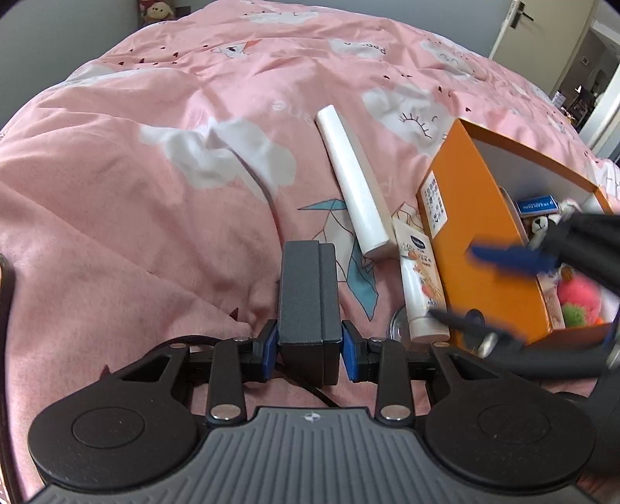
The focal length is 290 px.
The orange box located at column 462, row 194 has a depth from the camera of 22.9 centimetres.
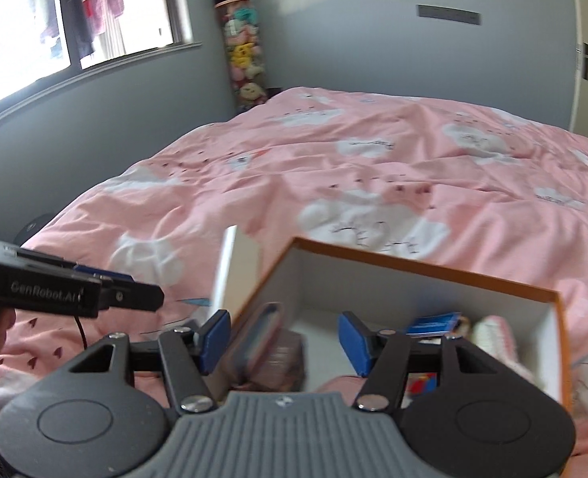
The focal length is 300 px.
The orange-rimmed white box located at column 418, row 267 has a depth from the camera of 27.0 centimetres.
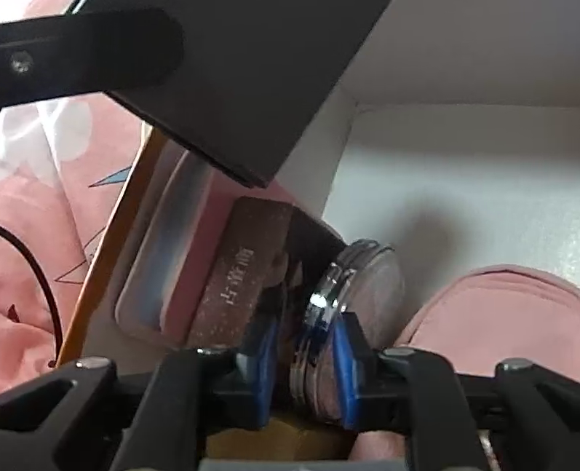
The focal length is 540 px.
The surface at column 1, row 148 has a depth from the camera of 34.6 centimetres.
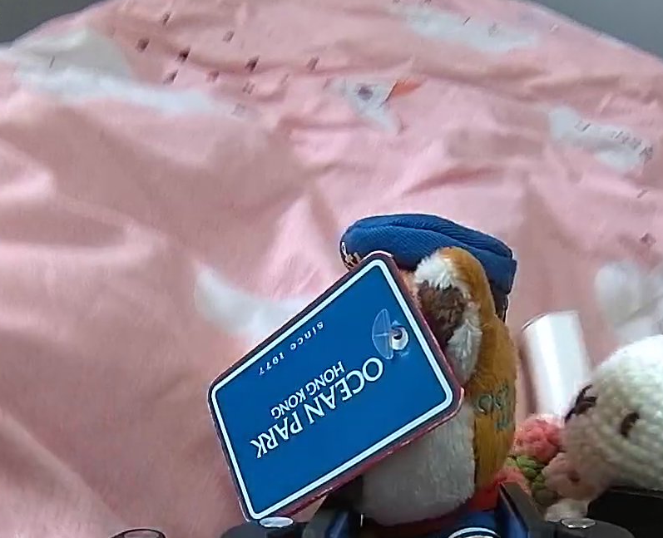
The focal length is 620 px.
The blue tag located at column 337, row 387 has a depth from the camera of 12.6 centimetres.
